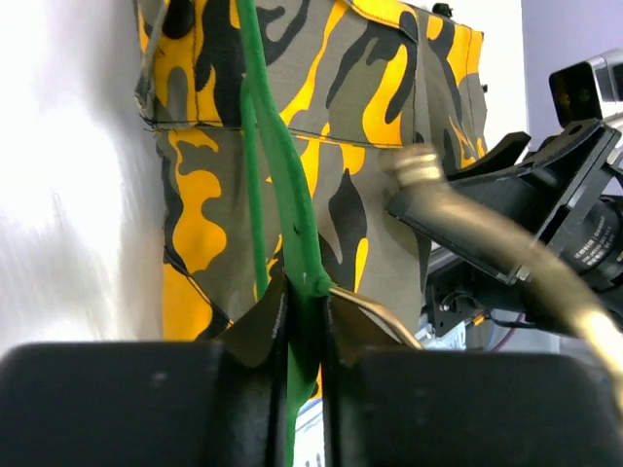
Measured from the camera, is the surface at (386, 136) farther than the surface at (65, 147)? yes
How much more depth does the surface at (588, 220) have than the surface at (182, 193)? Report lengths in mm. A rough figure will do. 51 mm
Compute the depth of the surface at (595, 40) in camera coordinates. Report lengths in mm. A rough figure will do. 564 mm
